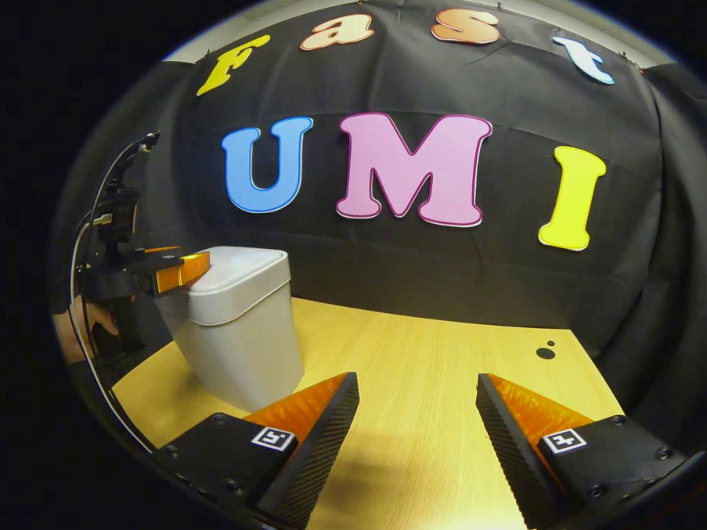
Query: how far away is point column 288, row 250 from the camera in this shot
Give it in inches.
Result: ~26.7 in.
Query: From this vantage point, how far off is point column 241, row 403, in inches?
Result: ~13.2 in.
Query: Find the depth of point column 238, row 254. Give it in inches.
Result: ~14.9 in.
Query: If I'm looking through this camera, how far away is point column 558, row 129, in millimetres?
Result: ~334 mm.
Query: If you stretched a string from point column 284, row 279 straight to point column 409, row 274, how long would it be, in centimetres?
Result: ~33.2 cm.
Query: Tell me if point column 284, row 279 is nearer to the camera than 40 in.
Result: Yes.
